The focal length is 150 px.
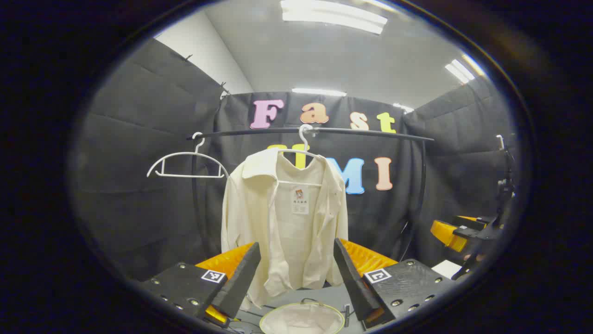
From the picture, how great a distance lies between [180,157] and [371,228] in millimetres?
1509

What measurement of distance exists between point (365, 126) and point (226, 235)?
3.975 ft

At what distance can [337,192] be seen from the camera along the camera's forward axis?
44.0cm

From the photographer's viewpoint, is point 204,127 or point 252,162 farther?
point 204,127

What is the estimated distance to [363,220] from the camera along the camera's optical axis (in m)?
0.951

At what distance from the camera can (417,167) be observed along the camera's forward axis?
2.740 ft

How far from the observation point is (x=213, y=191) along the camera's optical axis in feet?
3.298

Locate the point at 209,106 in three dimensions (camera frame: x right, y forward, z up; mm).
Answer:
(-839, 1128, 667)

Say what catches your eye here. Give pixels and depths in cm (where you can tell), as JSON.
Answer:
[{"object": "black clothes rail", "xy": [324, 130], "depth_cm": 43.7}, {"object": "laundry hamper", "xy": [300, 318]}, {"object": "white room wall", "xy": [204, 51]}, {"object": "cream shirt", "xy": [282, 218], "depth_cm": 42.4}, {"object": "bare white hanger", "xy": [185, 162]}]

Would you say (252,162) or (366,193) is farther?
(366,193)

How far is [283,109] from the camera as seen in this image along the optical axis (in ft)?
4.134

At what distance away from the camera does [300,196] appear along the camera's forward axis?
0.439m

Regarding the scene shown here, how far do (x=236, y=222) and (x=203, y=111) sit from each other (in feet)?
4.107

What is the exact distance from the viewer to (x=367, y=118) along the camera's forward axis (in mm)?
1074

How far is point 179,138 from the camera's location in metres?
0.789

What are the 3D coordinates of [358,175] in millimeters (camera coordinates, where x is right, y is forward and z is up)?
(451, 1021, -62)

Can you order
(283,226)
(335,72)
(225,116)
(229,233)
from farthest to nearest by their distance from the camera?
(335,72)
(225,116)
(283,226)
(229,233)
